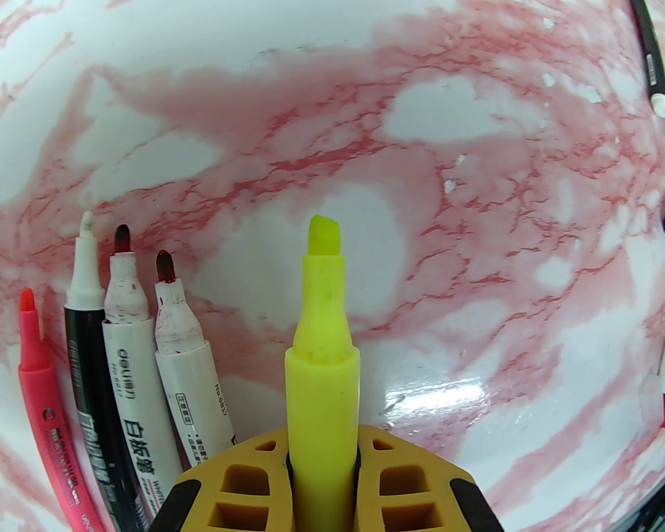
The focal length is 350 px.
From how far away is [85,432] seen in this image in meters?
0.077

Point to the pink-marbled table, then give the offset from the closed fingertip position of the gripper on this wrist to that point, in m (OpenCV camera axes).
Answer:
[468,155], offset (0.050, -0.080, 0.005)

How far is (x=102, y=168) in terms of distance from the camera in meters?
0.088

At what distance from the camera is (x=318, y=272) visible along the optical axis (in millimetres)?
65

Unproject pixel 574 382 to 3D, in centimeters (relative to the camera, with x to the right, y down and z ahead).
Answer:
(10.1, 4.6, 10.6)

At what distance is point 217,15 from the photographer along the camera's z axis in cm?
8.8

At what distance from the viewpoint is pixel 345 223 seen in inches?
3.74

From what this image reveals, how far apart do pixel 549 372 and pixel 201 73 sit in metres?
0.156

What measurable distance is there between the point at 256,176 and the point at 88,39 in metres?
0.092

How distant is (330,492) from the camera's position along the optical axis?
0.218 feet

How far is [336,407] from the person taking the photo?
6.4 cm

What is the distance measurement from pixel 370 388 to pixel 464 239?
0.170 ft

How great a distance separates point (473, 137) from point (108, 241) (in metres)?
0.116

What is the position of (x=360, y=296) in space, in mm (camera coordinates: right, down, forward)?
(10, 8, 97)

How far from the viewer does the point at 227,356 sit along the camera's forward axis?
0.095 metres

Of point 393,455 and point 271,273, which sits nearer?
point 393,455

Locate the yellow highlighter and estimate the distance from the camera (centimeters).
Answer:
[321,312], 6.5 centimeters
